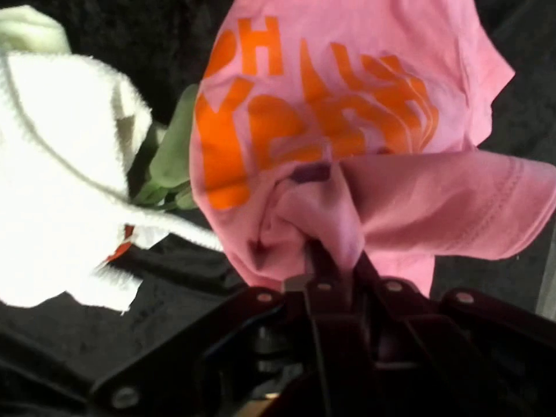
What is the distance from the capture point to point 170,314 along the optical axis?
0.444 metres

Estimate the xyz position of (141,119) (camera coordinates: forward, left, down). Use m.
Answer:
(0.296, 0.096, -0.063)

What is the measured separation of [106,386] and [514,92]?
0.381 metres

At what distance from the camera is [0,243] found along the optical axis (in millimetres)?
294

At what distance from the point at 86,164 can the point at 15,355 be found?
0.969 ft

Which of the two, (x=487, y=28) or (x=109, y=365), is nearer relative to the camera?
(x=487, y=28)

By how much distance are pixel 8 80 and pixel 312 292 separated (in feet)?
0.856

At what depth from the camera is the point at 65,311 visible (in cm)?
43.5

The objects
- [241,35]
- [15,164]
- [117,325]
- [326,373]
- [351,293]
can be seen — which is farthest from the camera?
[117,325]

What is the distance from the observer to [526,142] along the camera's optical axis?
14.91 inches

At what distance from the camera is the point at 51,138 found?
27.3 cm

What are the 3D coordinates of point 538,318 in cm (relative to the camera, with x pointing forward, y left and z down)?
(11.4, -6.8, 2.9)

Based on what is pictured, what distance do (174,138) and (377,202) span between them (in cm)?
18.8

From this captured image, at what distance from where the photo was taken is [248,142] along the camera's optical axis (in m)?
0.185

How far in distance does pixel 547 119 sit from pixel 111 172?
355 mm

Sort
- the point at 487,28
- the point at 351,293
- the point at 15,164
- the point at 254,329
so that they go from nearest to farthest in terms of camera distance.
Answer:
the point at 254,329, the point at 351,293, the point at 15,164, the point at 487,28

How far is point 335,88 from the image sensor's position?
199 millimetres

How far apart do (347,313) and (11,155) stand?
0.261 m

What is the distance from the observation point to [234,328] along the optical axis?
10.6cm

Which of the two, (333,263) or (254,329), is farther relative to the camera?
(333,263)

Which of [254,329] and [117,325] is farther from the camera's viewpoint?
[117,325]

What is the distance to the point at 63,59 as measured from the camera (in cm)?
27.1

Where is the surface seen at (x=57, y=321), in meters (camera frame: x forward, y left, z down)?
(0.440, 0.234, 0.121)
